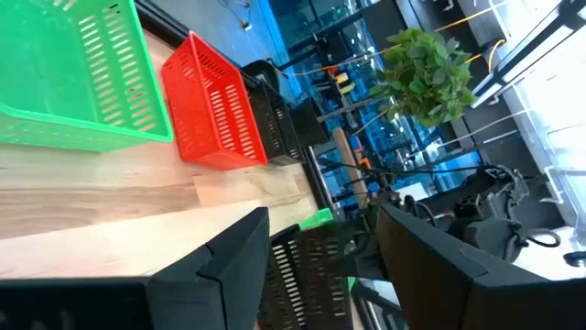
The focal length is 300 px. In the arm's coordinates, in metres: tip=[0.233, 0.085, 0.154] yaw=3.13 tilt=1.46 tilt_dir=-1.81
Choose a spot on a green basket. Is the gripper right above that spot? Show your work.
Green basket: pixel (82, 104)
Where the gripper would land: (13, 326)
Offset right in the image ≈ -0.069 m, ignoring height (the point only appears right of the landing spot because of the viewpoint)
Offset up in the image ≈ 0.143 m
Image right, in the arm's axes = (cos(yaw), sin(yaw)) = (cos(3.13), sin(3.13)) = (-1.000, 0.012)
Image up, in the arm's axes = (-sin(yaw), cos(yaw)) = (-0.012, -1.000)
Move = offset right · image right + offset up · image up = -0.069 · (-1.000, 0.012) + 0.143 · (-0.012, -1.000) = (0.067, -0.144) m
Goal = tip + move = (0.233, 0.085) + (0.067, -0.144) = (0.300, -0.059) m
Length of the move = √(0.067² + (-0.144)²) = 0.159 m
Lined up (within 0.02 m)? 0.159 ≥ 0.02, so no
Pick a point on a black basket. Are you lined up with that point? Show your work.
Black basket: pixel (267, 102)
Where the gripper would land: (13, 326)
Offset right in the image ≈ 0.082 m
Offset up in the image ≈ 0.419 m
Image right, in the arm's axes = (cos(yaw), sin(yaw)) = (cos(3.13), sin(3.13)) = (-1.000, 0.012)
Image up, in the arm's axes = (-sin(yaw), cos(yaw)) = (-0.012, -1.000)
Move = offset right · image right + offset up · image up = 0.082 · (-1.000, 0.012) + 0.419 · (-0.012, -1.000) = (-0.087, -0.418) m
Goal = tip + move = (0.233, 0.085) + (-0.087, -0.418) = (0.146, -0.333) m
Length of the move = √((-0.087)² + (-0.418)²) = 0.427 m
Lined up (within 0.02 m)? 0.427 ≥ 0.02, so no
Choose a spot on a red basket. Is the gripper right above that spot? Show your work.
Red basket: pixel (216, 131)
Where the gripper would land: (13, 326)
Offset right in the image ≈ 0.018 m
Offset up in the image ≈ 0.197 m
Image right, in the arm's axes = (cos(yaw), sin(yaw)) = (cos(3.13), sin(3.13)) = (-1.000, 0.012)
Image up, in the arm's axes = (-sin(yaw), cos(yaw)) = (-0.012, -1.000)
Move = offset right · image right + offset up · image up = 0.018 · (-1.000, 0.012) + 0.197 · (-0.012, -1.000) = (-0.020, -0.197) m
Goal = tip + move = (0.233, 0.085) + (-0.020, -0.197) = (0.213, -0.112) m
Length of the move = √((-0.020)² + (-0.197)²) = 0.198 m
Lined up (within 0.02 m)? 0.198 ≥ 0.02, so no
